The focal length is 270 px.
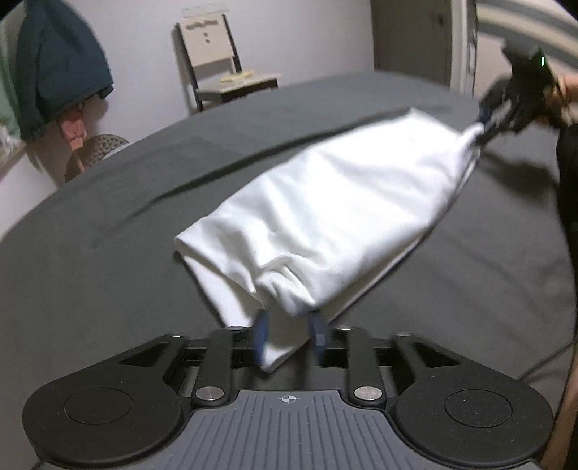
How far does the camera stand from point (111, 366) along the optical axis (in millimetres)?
64

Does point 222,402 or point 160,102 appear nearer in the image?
point 222,402

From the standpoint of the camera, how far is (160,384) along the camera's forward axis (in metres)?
0.061

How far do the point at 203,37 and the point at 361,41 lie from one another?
1.686 m

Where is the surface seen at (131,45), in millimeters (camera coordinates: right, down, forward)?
(-973, -1259, 1076)

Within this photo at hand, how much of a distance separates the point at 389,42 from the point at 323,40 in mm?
759

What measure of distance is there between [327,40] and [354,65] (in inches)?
17.55

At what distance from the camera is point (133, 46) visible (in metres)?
1.091

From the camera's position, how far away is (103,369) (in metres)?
0.062

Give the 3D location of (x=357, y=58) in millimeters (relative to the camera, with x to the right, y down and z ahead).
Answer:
(667, -1950, 2179)

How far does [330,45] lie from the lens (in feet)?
6.370

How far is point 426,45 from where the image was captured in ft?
5.726

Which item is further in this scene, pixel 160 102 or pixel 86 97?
pixel 160 102

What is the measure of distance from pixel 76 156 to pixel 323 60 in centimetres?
210.1

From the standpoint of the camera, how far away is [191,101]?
5.089 ft

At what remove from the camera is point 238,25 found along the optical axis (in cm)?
141.5

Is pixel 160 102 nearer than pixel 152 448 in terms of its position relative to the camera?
No

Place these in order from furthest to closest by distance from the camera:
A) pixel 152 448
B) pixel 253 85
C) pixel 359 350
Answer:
1. pixel 253 85
2. pixel 359 350
3. pixel 152 448

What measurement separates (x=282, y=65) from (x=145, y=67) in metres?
1.078

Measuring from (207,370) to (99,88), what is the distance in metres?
1.560

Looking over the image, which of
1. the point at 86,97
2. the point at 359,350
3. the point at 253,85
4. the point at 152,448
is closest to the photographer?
the point at 152,448

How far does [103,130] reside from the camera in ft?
4.175

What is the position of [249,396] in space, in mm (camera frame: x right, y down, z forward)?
(-11, 37, 62)
